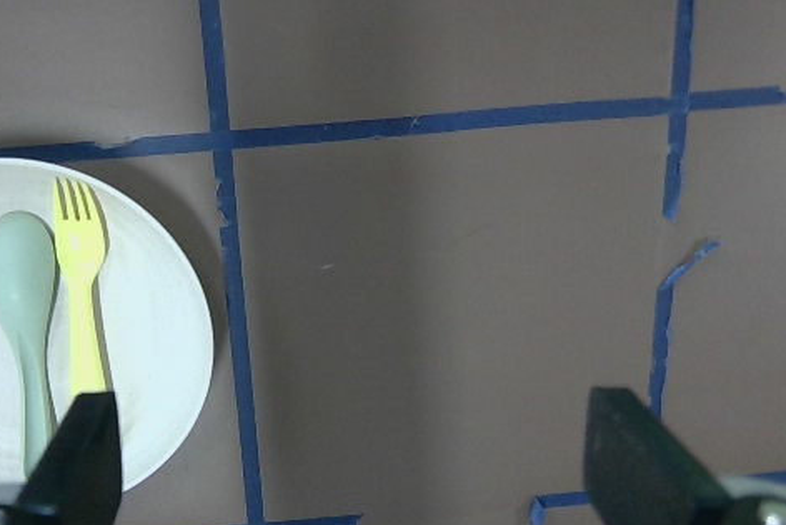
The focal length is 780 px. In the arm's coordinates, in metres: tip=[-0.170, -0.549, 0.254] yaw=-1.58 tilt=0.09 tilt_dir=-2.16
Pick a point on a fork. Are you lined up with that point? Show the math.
Fork: at (75, 207)
Going straight down, the gripper lands at: (291, 171)
Gap right in the image ~ -0.110 m
Gap up in the image ~ -0.012 m
Image right, in the arm's axes = (cos(yaw), sin(yaw)) = (cos(-1.58), sin(-1.58)) = (-0.009, -1.000)
Image up, in the arm's axes = (-sin(yaw), cos(yaw)) = (1.000, -0.009)
Move = gap right * image right + gap up * image up = -0.110 * (-0.009, -1.000) + (-0.012) * (1.000, -0.009) = (-0.011, 0.110) m
Target = tip + move = (-0.170, -0.549) + (-0.011, 0.110) = (-0.181, -0.439) m
Length of the move = sqrt((-0.011)**2 + 0.110**2) = 0.111 m
Lined up (within 0.02 m)? 0.111 >= 0.02, so no
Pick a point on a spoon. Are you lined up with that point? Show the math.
Spoon: at (20, 255)
Going straight down, the gripper lands at: (291, 171)
Gap right in the image ~ -0.140 m
Gap up in the image ~ -0.036 m
Image right, in the arm's axes = (cos(yaw), sin(yaw)) = (cos(-1.58), sin(-1.58)) = (-0.009, -1.000)
Image up, in the arm's axes = (-sin(yaw), cos(yaw)) = (1.000, -0.009)
Move = gap right * image right + gap up * image up = -0.140 * (-0.009, -1.000) + (-0.036) * (1.000, -0.009) = (-0.035, 0.140) m
Target = tip + move = (-0.170, -0.549) + (-0.035, 0.140) = (-0.205, -0.409) m
Length of the move = sqrt((-0.035)**2 + 0.140**2) = 0.144 m
Lined up (within 0.02 m)? 0.144 >= 0.02, so no
